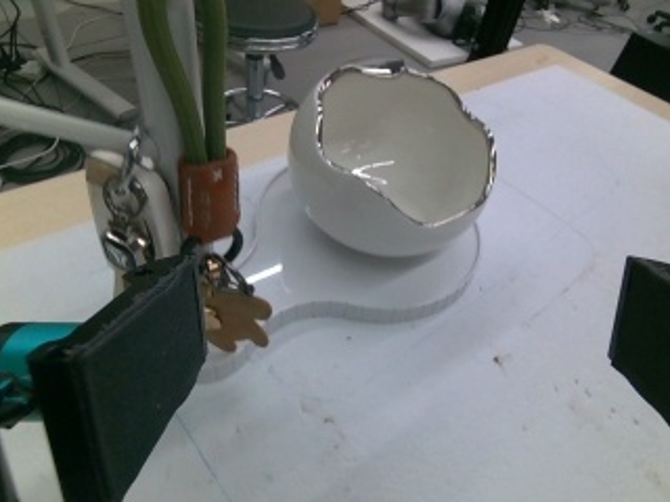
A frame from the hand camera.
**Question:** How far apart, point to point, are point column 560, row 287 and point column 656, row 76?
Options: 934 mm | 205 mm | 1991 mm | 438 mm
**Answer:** 1991 mm

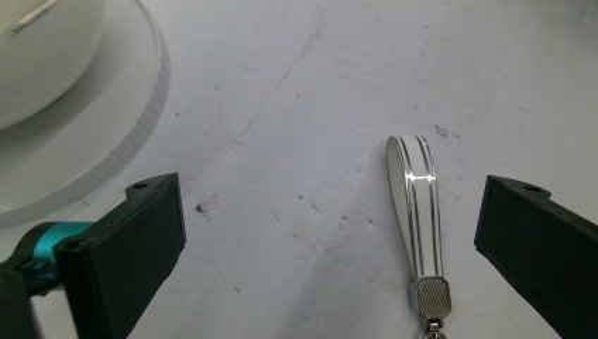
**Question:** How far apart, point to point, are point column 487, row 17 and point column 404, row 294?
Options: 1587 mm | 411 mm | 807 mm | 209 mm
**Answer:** 209 mm

